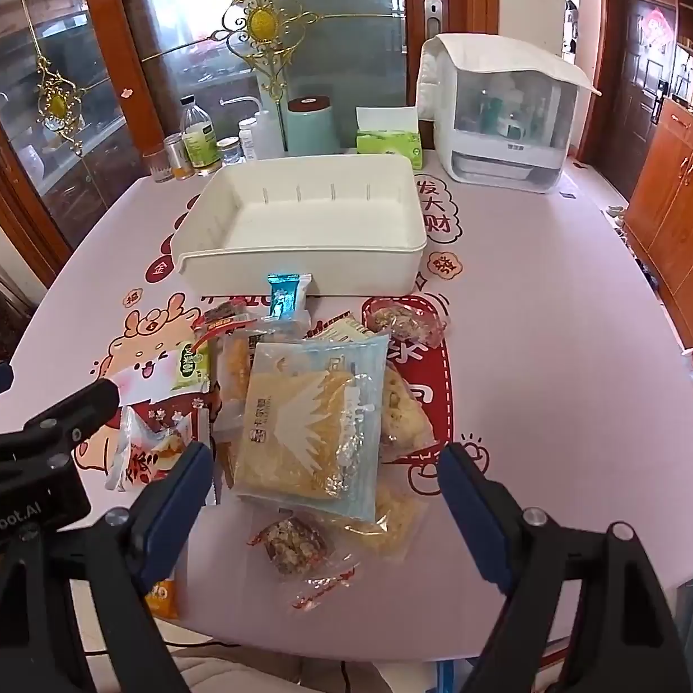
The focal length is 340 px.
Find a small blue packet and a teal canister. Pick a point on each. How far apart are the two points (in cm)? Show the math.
Small blue packet: at (288, 288), depth: about 38.5 cm
Teal canister: at (309, 116), depth: about 54.6 cm
Offset across the image: about 38.4 cm
Depth offset = 54.6 - 38.5 = 16.1 cm
Total distance = sqrt(offset across the image^2 + depth offset^2) = sqrt(38.4^2 + 16.1^2) = 41.6 cm
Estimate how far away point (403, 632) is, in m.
0.22
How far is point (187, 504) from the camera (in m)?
0.09
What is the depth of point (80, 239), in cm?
107.8
